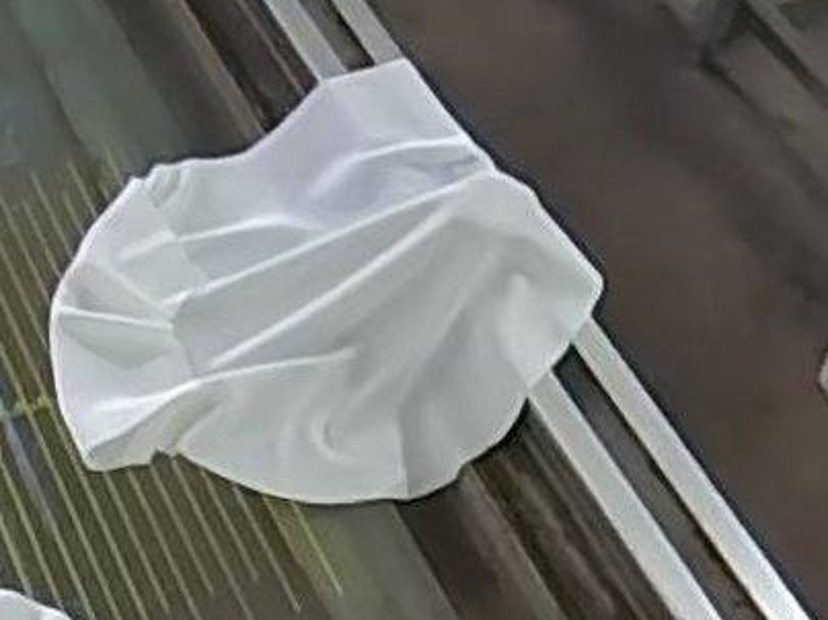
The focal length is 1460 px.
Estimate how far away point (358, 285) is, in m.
0.647
